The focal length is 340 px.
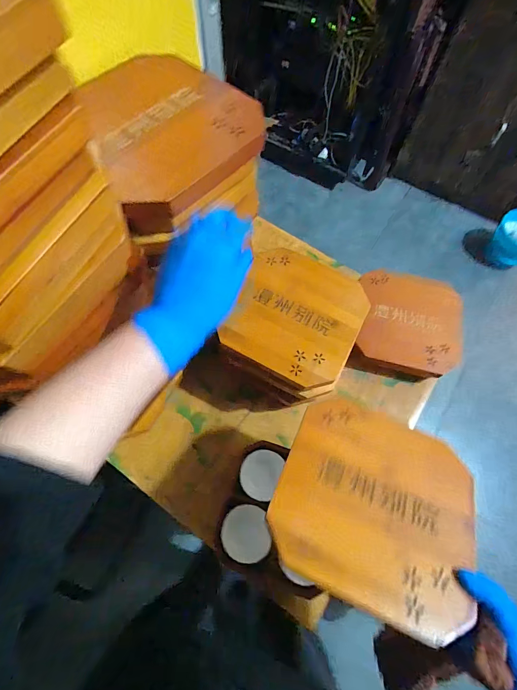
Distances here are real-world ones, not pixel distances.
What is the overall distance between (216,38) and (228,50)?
1.46 metres

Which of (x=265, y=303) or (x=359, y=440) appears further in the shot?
(x=265, y=303)

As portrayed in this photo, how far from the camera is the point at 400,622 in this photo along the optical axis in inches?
12.64

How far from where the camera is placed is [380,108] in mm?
1639

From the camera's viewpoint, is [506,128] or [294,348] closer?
[294,348]

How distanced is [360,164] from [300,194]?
361 millimetres

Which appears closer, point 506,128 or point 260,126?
point 260,126

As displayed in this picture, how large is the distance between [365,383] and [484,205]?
1.63 m

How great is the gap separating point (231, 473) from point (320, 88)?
6.075ft

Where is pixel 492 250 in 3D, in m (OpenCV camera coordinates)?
(1.205, -0.484, 1.727)

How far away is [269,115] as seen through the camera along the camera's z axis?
1.85m

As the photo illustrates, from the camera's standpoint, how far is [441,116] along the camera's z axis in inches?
63.37

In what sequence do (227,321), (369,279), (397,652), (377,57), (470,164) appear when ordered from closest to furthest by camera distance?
1. (397,652)
2. (227,321)
3. (369,279)
4. (377,57)
5. (470,164)

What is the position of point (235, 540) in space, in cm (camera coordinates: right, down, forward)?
(-3.9, 32.7, 56.3)

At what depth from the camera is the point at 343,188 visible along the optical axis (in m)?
1.94

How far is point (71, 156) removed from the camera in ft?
0.80

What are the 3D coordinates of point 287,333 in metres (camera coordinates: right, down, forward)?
(0.048, -0.019, 0.562)

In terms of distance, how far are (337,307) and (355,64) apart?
1.54 meters

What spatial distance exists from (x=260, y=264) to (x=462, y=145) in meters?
1.70

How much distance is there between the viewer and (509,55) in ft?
4.43

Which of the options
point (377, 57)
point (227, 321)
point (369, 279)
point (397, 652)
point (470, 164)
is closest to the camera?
point (397, 652)

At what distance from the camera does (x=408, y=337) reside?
2.299ft

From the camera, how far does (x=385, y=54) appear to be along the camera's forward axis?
1.45 metres
